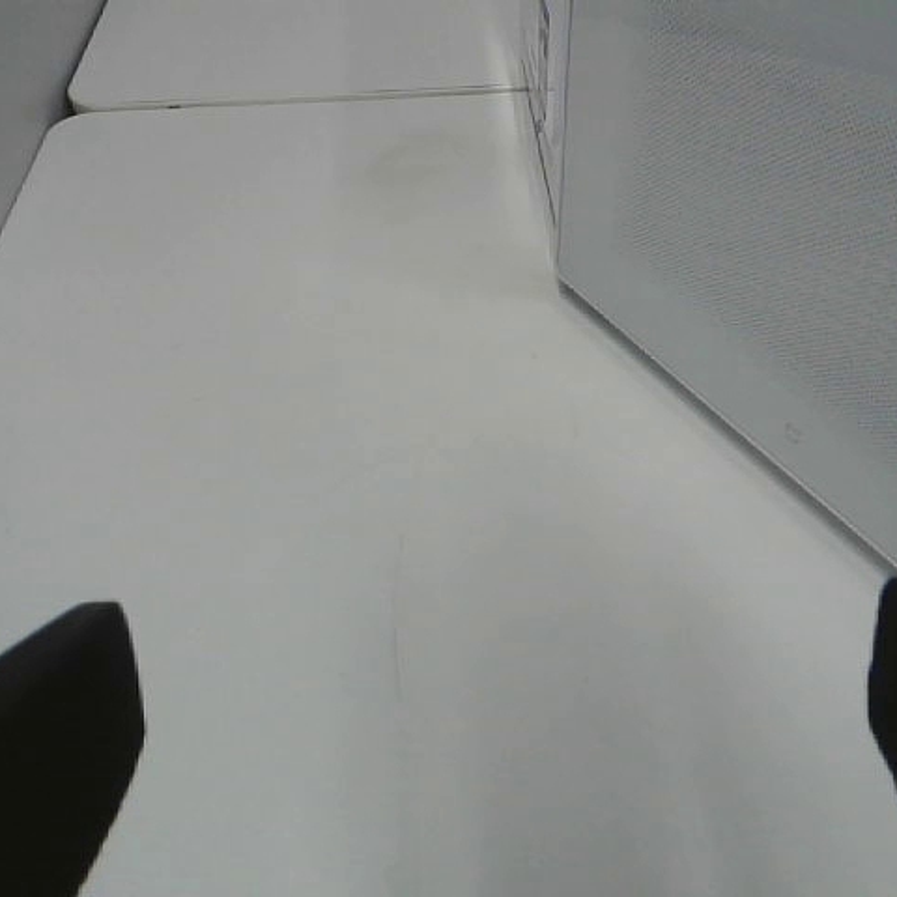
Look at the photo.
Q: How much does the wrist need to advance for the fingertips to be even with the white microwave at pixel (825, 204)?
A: Around 10in to go.
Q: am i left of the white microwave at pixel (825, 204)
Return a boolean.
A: true
